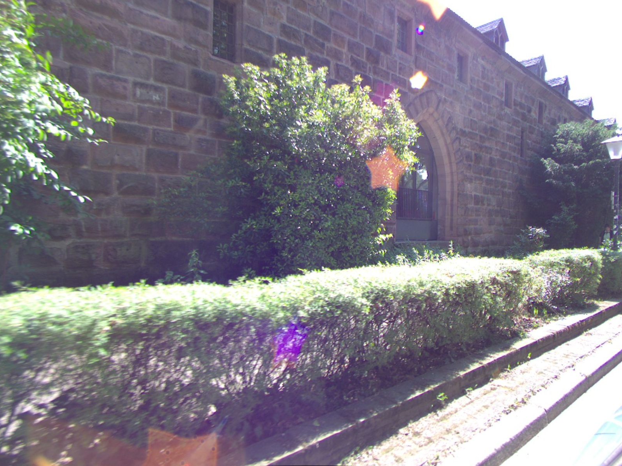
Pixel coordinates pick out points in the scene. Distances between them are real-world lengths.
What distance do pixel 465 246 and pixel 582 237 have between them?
10127 mm

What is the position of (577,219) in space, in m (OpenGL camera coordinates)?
(12.79, 0.64, -18.56)

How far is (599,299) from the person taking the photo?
6816 millimetres

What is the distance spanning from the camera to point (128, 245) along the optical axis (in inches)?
273

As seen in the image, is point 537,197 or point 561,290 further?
point 537,197

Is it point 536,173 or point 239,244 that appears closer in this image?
point 239,244

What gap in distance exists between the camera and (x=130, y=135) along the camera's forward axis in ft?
22.5

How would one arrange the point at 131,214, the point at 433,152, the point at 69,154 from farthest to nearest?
1. the point at 433,152
2. the point at 131,214
3. the point at 69,154

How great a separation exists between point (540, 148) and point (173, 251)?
19853mm

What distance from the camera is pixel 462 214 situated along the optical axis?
14.9m

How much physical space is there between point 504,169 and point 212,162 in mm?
14197

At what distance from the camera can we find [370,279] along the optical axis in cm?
832

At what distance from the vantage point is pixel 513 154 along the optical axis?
17951 mm

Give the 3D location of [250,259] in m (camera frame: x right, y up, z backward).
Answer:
(-1.14, -0.47, -7.25)

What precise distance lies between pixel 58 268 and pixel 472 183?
1421cm

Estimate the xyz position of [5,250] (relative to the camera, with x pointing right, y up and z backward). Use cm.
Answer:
(-457, -25, -575)

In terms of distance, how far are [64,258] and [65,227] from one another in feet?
1.60

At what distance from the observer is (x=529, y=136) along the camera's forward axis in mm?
19163

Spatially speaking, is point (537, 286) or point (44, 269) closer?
point (537, 286)

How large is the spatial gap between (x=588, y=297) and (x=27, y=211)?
9.69 meters

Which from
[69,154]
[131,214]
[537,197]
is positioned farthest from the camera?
[537,197]

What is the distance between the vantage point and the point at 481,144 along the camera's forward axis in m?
15.7

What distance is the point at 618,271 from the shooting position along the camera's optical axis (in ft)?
23.6
